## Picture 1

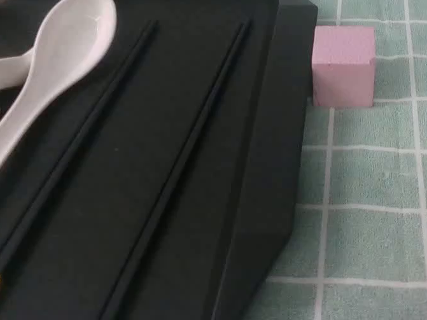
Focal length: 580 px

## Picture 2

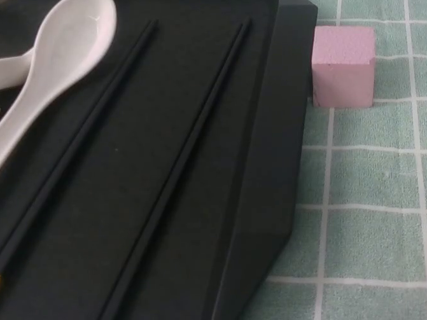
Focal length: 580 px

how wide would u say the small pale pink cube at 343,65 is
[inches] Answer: Approximately 1.3 inches.
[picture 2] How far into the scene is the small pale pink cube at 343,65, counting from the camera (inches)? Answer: Approximately 12.3 inches.
